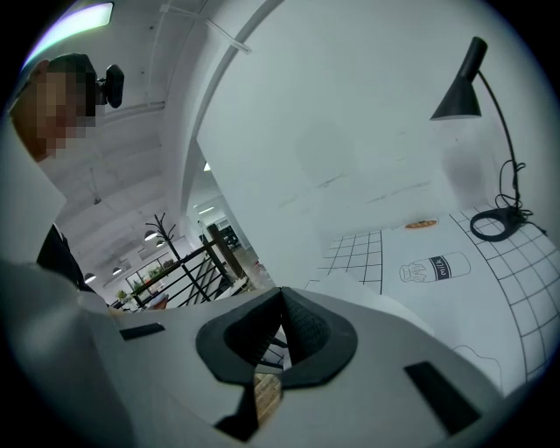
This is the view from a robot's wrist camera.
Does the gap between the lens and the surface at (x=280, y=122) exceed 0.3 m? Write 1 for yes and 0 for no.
1
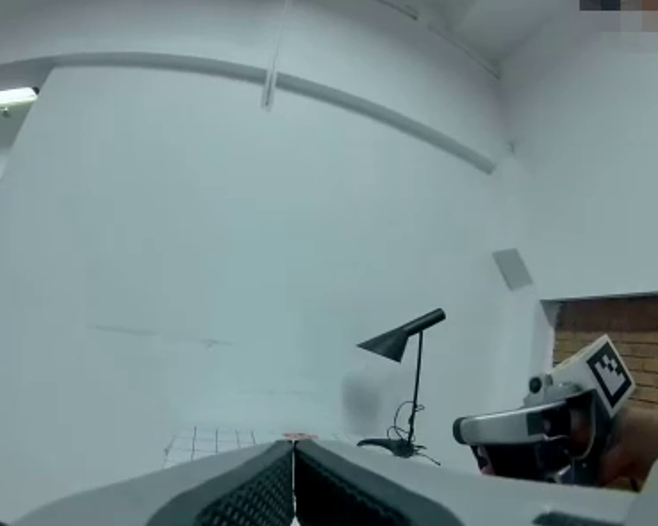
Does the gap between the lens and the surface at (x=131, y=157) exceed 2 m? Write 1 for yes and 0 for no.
0
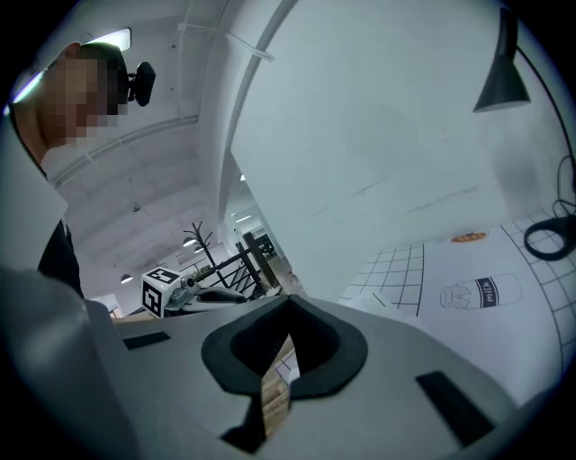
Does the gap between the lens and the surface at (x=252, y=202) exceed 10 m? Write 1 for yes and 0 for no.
0
